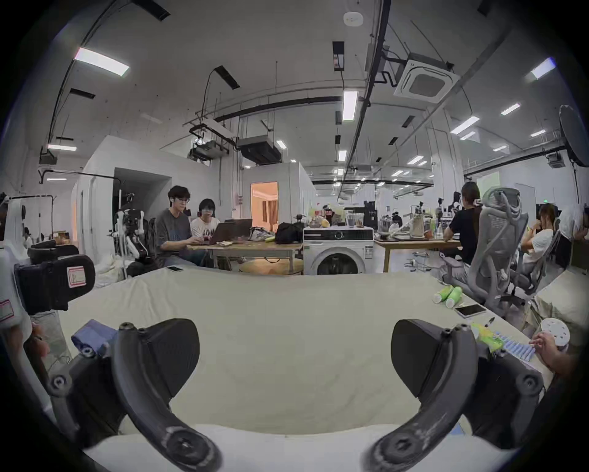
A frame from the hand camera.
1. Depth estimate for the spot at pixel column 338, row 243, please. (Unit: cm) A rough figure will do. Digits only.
137
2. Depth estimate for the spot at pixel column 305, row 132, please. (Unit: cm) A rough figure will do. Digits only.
717
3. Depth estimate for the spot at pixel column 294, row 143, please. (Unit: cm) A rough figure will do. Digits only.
778
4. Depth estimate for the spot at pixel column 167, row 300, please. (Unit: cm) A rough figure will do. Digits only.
63
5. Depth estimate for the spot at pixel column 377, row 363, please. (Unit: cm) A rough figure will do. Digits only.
33
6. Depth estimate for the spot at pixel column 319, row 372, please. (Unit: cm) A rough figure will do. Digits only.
33
